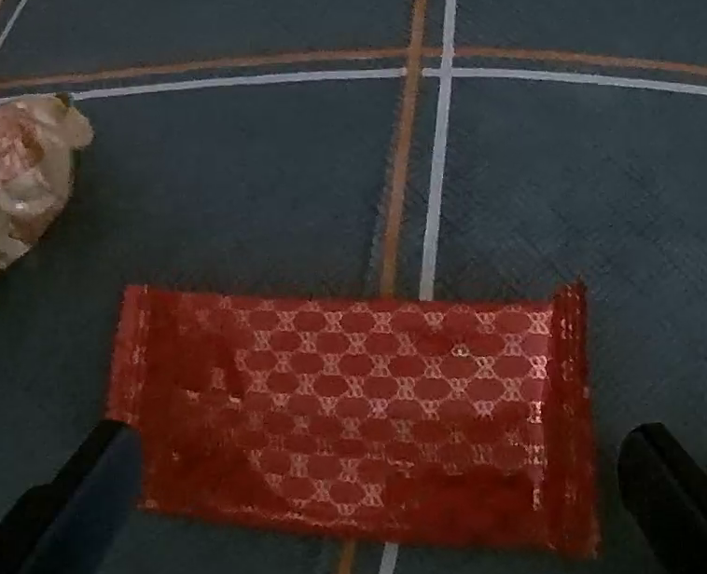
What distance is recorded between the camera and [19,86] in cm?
19.2

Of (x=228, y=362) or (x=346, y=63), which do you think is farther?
(x=346, y=63)

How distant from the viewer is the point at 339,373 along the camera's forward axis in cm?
12.2

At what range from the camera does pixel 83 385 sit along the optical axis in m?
0.146

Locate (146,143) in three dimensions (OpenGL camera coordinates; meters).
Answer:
(-0.064, 0.044, -0.166)

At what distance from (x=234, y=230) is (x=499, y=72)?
0.085m

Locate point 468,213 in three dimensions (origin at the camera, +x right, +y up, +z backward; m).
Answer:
(0.028, 0.018, -0.138)

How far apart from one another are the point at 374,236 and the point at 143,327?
2.52 inches

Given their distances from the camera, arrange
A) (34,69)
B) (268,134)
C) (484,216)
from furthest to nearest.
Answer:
(34,69) > (268,134) > (484,216)

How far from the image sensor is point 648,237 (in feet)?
0.415

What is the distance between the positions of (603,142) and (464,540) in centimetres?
10.3

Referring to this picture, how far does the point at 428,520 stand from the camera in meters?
0.111

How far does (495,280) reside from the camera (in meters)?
0.132

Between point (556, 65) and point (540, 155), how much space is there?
0.101 ft

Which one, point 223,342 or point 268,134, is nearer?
point 223,342

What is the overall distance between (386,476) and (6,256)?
0.120 m

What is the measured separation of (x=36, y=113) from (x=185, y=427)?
100 millimetres

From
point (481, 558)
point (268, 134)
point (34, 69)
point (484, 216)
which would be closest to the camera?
point (481, 558)

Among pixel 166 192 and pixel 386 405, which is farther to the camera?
pixel 166 192

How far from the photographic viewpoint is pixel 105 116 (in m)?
0.174

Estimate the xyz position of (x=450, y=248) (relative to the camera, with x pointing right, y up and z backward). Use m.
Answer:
(0.023, 0.009, -0.136)

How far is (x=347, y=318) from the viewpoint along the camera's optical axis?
12.5 cm

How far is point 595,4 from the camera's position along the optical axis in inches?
5.90
